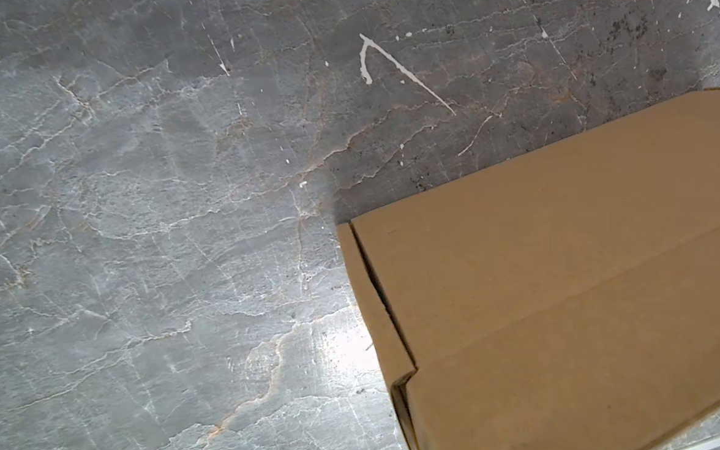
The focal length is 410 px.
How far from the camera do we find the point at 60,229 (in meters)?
0.250

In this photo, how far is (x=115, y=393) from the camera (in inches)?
10.52

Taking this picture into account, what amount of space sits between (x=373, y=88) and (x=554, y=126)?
124 millimetres

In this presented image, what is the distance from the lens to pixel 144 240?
255mm

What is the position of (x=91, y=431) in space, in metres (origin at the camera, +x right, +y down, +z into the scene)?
(-0.152, 0.114, 0.270)

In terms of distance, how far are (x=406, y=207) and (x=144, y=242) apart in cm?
14.5

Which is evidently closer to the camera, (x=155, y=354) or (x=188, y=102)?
(x=188, y=102)

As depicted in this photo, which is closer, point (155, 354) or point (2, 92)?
point (2, 92)

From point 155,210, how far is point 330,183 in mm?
94

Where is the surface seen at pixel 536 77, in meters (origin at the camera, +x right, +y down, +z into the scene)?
(0.116, -0.091, 0.258)

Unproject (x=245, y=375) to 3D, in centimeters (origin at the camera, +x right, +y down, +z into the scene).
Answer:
(-6.9, 8.8, 27.2)

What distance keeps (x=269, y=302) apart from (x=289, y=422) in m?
0.079

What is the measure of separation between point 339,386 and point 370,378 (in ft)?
0.068

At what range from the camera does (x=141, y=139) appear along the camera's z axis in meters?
0.246

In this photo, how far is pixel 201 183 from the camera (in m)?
0.252

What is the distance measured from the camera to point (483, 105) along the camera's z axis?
0.847 ft

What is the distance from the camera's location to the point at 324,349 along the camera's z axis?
27.4 centimetres

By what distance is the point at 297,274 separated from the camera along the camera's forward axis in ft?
0.869

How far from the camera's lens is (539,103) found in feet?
0.857

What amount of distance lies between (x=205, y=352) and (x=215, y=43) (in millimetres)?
165
